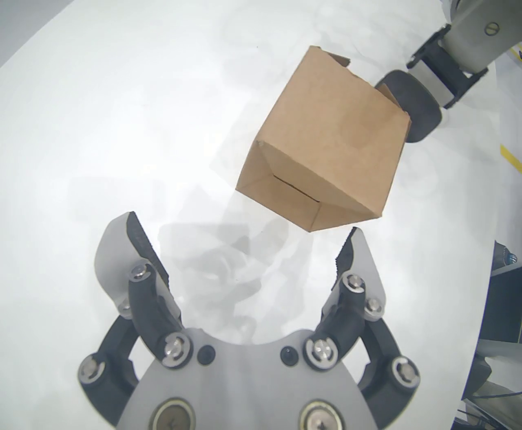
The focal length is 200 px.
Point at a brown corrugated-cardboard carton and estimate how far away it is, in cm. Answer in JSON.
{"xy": [321, 161], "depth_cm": 10.3}
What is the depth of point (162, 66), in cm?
17.8
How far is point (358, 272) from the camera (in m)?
0.089
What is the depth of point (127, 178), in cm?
15.5
